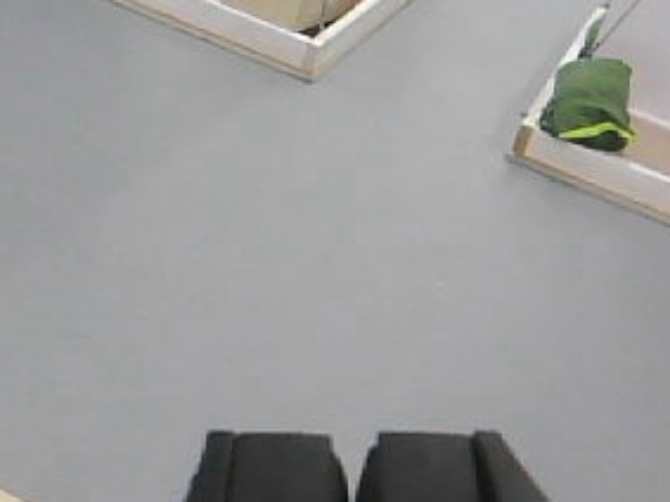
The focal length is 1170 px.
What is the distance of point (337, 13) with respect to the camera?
304.9 centimetres

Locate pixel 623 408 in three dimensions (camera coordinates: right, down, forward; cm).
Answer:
(49.5, 27.0, 202.1)

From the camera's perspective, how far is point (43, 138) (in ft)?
7.437

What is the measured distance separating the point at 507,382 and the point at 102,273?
27.64 inches

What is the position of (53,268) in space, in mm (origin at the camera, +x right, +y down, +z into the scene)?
(-459, 28, 1929)

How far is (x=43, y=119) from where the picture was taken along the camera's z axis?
232.8cm

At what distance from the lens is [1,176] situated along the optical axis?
211.9cm

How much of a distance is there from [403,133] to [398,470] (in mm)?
2637

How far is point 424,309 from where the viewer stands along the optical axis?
212.1 centimetres

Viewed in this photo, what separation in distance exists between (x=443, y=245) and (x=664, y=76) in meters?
1.124

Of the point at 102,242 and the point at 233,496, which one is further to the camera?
the point at 102,242

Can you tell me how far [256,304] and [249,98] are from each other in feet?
2.636

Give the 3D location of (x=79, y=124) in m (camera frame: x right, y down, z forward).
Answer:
(-0.512, -0.255, 2.356)

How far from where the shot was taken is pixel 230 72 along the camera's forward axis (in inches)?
108.47

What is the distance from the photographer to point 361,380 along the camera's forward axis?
6.205 ft

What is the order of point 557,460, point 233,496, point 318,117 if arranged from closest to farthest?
1. point 233,496
2. point 557,460
3. point 318,117

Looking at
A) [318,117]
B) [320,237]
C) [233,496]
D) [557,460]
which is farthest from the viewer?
[318,117]

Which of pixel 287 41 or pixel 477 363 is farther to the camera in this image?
pixel 287 41

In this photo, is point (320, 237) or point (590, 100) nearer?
point (320, 237)

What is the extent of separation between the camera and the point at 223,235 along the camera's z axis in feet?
7.040

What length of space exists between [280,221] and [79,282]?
464 millimetres

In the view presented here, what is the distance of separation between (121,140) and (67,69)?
311 mm

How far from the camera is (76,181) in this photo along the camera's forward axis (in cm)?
217.0
